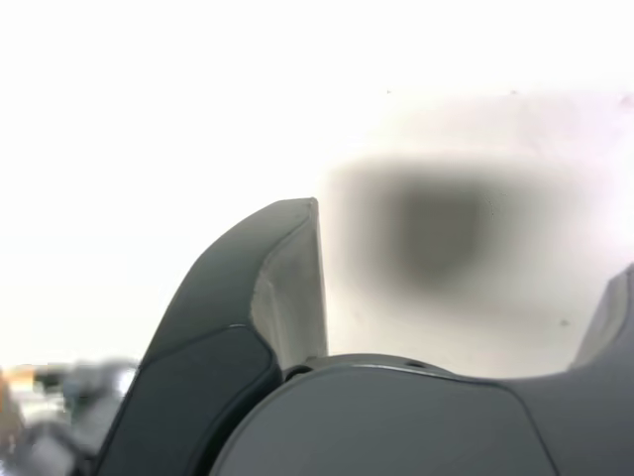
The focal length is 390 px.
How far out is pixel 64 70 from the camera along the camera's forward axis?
26.9 cm

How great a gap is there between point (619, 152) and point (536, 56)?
7.8cm

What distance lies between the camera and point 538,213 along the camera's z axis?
25.3 cm

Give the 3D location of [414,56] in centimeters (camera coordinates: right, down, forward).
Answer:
(6.0, -10.8, 22.8)

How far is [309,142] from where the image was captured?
0.26 m

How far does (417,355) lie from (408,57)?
225 millimetres

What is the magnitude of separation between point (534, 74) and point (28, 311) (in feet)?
1.53

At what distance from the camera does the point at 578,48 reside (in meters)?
0.21

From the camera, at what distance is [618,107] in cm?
22.0

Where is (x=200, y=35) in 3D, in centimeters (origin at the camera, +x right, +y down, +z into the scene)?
(-7.2, -12.9, 24.4)

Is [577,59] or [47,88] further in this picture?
[47,88]

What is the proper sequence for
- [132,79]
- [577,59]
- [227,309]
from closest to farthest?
[227,309]
[577,59]
[132,79]

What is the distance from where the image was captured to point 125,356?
1.244 ft

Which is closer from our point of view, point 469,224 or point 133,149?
point 469,224

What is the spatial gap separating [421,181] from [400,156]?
2.2cm

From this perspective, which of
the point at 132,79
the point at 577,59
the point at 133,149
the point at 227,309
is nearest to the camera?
the point at 227,309

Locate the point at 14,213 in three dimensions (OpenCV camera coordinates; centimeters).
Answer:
(-25.8, -2.1, 32.9)

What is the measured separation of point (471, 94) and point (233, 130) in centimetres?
15.4

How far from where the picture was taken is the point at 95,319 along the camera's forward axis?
36.6 cm

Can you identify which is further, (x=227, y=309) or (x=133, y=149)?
(x=133, y=149)

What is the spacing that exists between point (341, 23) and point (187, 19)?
0.319 ft

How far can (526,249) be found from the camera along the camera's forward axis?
26.4 centimetres

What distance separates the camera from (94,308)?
1.180ft
